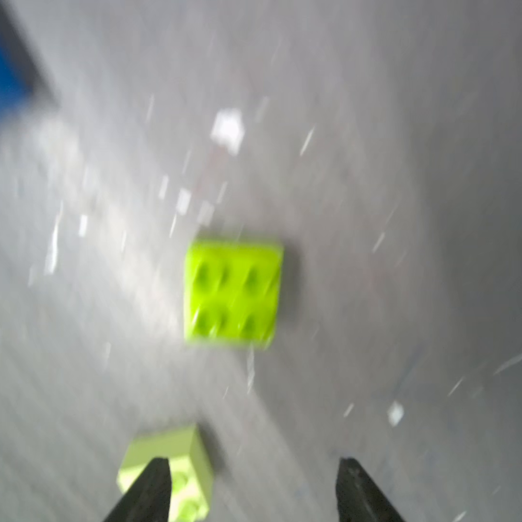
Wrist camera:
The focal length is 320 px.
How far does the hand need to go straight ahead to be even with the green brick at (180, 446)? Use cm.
3.9
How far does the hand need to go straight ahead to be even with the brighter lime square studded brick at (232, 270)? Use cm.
3.8
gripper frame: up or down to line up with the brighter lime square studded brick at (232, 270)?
up
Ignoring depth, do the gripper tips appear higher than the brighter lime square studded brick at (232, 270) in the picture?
no
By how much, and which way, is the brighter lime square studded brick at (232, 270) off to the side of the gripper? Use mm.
left: 12
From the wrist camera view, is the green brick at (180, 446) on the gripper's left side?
yes
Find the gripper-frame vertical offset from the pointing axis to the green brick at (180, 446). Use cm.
down: 3.7
